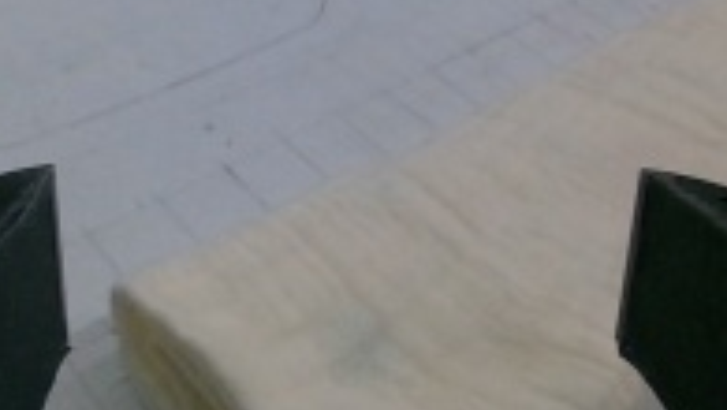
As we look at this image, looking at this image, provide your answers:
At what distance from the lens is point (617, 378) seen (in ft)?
0.49

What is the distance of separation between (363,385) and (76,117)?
0.350 ft

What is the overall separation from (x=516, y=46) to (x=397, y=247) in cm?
12.6

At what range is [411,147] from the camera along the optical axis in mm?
218

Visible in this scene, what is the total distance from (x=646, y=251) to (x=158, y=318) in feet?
0.25

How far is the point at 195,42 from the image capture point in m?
0.23

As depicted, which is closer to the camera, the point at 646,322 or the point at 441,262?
the point at 646,322

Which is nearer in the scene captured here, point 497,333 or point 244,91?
point 497,333

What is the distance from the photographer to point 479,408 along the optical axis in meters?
0.14

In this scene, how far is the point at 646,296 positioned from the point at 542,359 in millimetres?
51

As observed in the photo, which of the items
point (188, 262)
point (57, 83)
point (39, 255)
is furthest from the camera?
point (57, 83)

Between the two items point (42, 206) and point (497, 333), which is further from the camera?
point (497, 333)

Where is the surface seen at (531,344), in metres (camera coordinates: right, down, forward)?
(0.030, 0.025, 0.151)

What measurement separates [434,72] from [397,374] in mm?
126

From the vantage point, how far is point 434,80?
241mm

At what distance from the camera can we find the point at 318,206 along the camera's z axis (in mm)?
164

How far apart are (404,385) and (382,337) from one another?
1.1 cm

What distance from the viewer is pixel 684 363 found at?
93 mm

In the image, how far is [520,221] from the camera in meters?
0.17

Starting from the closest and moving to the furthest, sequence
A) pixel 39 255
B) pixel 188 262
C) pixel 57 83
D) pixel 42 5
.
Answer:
pixel 39 255 → pixel 188 262 → pixel 57 83 → pixel 42 5

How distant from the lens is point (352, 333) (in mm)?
143

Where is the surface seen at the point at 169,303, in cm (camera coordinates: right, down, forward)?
(-3.3, 1.7, 13.6)

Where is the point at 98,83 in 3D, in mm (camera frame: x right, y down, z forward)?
(-70, -32, 205)
